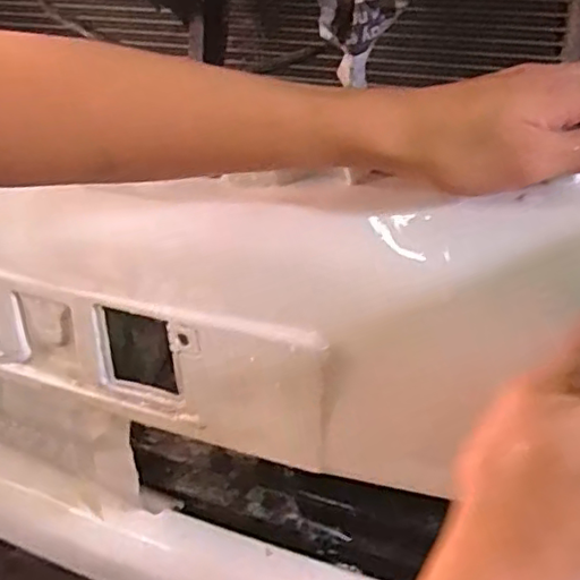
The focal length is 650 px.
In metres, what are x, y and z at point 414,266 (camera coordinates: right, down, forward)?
(0.063, -0.012, 0.320)

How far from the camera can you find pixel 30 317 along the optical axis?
1.447 feet

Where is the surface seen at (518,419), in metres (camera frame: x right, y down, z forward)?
(0.095, 0.052, 0.267)

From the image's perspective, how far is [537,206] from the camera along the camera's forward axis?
0.977 ft

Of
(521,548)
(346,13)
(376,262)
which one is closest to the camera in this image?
(521,548)

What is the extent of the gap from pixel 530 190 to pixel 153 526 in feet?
1.332

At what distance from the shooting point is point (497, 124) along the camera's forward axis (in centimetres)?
27.6

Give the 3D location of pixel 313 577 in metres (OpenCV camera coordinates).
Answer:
(0.020, 0.203, 0.500)

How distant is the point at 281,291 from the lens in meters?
0.350

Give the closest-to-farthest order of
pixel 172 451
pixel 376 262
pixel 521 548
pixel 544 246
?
pixel 521 548 → pixel 544 246 → pixel 376 262 → pixel 172 451

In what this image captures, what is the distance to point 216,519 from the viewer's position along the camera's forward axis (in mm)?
547

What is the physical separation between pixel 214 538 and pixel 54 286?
0.246 metres

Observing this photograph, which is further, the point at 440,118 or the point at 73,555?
the point at 73,555

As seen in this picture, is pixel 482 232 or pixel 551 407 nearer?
pixel 551 407

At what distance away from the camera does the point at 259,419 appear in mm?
383

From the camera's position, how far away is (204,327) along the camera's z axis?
37.6 centimetres

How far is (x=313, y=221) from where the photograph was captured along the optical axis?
338 mm

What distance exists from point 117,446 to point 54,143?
0.281 m

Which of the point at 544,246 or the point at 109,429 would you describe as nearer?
the point at 544,246

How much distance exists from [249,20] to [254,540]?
0.412 metres

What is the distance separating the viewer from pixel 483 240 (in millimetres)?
307

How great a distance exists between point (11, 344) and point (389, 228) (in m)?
0.280
